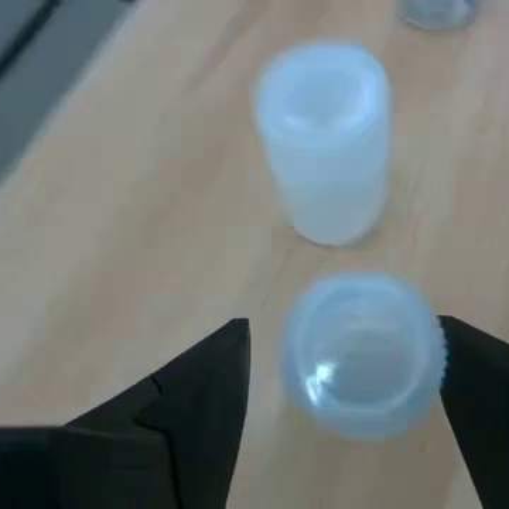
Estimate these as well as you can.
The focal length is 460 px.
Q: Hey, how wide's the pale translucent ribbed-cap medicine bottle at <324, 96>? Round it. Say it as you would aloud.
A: Three centimetres
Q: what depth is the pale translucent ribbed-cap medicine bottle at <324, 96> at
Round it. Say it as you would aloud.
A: Ten centimetres
